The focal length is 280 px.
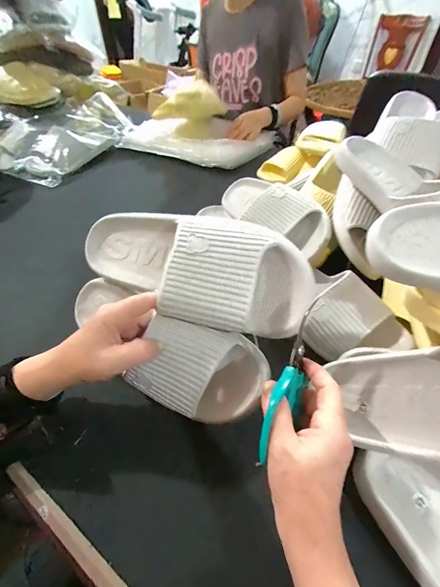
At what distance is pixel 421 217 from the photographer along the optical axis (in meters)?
0.295

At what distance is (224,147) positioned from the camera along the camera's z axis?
0.763 meters

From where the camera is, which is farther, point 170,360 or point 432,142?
point 432,142

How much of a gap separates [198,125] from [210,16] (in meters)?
0.322

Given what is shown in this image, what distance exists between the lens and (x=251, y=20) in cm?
90.7

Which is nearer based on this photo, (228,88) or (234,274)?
(234,274)

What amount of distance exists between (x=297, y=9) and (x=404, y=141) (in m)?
0.723

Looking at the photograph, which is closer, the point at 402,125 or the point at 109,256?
the point at 109,256

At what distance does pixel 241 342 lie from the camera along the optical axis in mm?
303

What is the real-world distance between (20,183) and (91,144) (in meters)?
0.229

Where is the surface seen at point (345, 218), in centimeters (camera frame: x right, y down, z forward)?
(18.5, -11.0, 41.8)

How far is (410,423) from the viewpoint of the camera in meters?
0.270

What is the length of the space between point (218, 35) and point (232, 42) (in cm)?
5.2

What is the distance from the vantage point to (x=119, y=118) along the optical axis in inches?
35.78

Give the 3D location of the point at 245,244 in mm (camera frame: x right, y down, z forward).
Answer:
(26, -50, 294)

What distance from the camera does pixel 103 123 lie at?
90.4cm

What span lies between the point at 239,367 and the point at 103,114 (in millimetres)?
1132

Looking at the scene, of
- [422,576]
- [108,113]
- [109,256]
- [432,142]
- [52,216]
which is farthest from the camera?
[108,113]

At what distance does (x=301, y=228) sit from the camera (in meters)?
0.458

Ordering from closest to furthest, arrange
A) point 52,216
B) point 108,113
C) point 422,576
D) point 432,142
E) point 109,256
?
point 422,576, point 109,256, point 432,142, point 52,216, point 108,113

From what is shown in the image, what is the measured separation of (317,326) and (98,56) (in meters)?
1.158

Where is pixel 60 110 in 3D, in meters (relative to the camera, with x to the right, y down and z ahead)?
(-0.456, -0.522, 0.814)

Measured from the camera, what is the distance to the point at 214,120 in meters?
0.930
